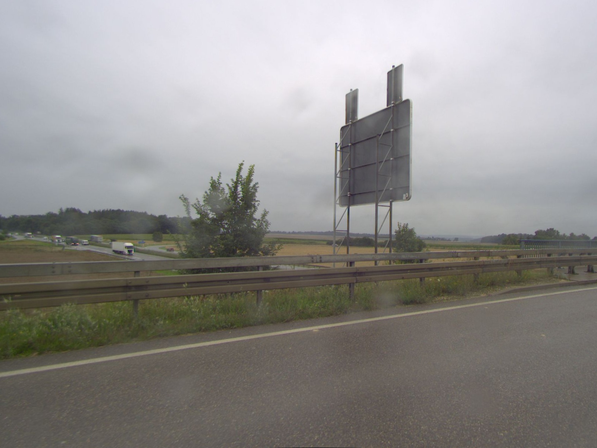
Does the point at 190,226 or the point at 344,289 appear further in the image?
the point at 190,226

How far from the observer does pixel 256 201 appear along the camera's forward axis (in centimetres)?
1472

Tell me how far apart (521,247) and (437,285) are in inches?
151

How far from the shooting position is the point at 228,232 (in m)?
14.7

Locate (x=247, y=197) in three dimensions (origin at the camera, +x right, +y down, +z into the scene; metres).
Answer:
(-2.05, -1.02, 15.02)

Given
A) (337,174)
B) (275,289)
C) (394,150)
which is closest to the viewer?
(275,289)

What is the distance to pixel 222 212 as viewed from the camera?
1499 centimetres

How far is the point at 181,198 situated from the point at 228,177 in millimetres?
2090

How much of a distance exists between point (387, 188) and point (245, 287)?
192 inches

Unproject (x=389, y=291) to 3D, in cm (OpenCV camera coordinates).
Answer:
(192, 135, 762)

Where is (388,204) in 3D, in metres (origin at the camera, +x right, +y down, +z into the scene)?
(2.29, -0.47, 9.25)

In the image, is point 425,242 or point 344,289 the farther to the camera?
point 425,242

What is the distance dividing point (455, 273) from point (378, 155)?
141 inches

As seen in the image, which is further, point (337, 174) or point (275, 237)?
point (275, 237)

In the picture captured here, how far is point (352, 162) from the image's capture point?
427 inches

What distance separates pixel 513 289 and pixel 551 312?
95.5 inches

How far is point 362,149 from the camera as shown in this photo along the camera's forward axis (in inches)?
408

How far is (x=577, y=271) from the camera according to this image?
1137 cm

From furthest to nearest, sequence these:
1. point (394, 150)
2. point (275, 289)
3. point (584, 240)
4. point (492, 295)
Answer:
point (584, 240) > point (394, 150) > point (492, 295) > point (275, 289)

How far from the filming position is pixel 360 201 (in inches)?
408

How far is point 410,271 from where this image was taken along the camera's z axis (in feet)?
25.8

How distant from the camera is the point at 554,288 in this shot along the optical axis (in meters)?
8.85

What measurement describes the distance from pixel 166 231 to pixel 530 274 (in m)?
12.1
